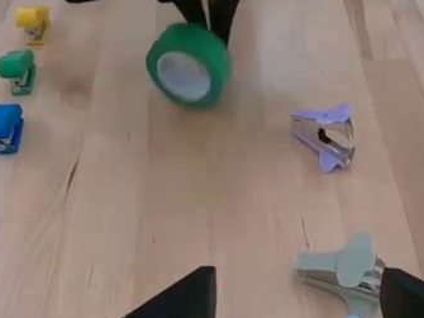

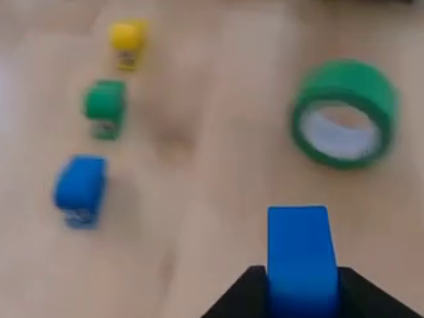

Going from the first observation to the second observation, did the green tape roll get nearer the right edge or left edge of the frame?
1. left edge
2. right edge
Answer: 2
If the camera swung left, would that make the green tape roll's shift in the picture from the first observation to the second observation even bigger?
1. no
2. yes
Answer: 2
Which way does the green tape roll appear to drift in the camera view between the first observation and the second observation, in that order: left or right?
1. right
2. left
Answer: 1
